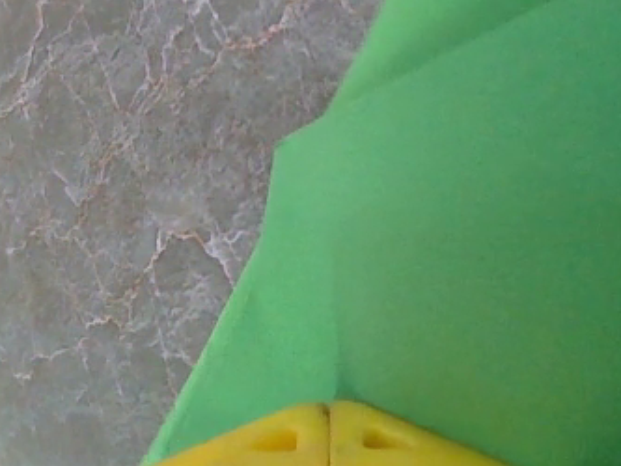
### does pixel x=97, y=250 sit closer to the lens than pixel x=377, y=148 does
Answer in JSON.
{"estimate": false}

### Identify the one closer to the camera: pixel x=99, y=420 or pixel x=234, y=163. Answer in JSON.
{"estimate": "pixel x=234, y=163"}

### In this photo, does pixel x=297, y=202 lie less than 6 centimeters from the point the shot was taken from? Answer in JSON.
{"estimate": false}

### What's the depth of pixel x=452, y=239 in this frame in cm? Answer in JSON.
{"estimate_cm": 7.8}

